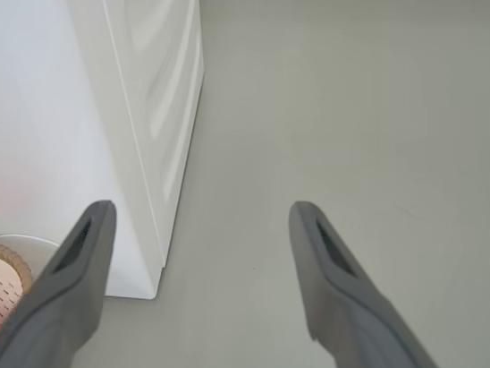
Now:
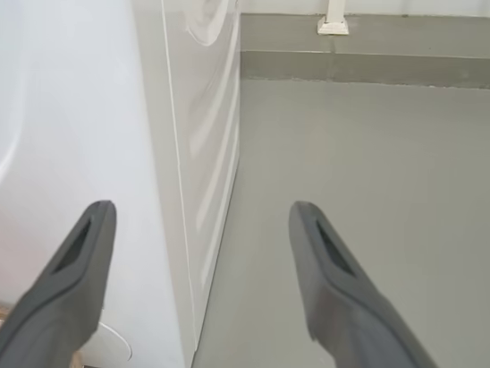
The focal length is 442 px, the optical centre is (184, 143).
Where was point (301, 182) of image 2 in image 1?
[270, 98]
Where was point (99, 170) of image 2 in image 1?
[16, 62]
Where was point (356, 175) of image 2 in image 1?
[326, 82]
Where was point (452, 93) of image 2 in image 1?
out of view
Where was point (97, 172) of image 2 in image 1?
[13, 65]
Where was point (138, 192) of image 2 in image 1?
[65, 87]
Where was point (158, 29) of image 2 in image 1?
out of view
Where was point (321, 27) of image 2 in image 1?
out of view
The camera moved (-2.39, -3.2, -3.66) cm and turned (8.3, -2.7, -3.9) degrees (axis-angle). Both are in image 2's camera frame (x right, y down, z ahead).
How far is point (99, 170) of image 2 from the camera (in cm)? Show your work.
Same point in image 1: (16, 62)
Lens distortion: small
Without the rotation = (16, 62) rotated by (-8.3, 2.7, 3.9) degrees = (46, 118)
Parallax in x = 46 − 99 = -53 px
Pixels from centre = 46 − 184 = -138 px
Depth = (focal length × move right − pixels from centre × move ahead) / parallax = (442 × (-2.39) − (-138) × (-3.66)) / (-53) = (-1056.38 − 505.08) / (-53) = -1561.46 / (-53) = 29.5 cm
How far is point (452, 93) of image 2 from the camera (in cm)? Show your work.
Same point in image 1: out of view, so can't triangulate
Depth by eye ≈ 91.9 cm
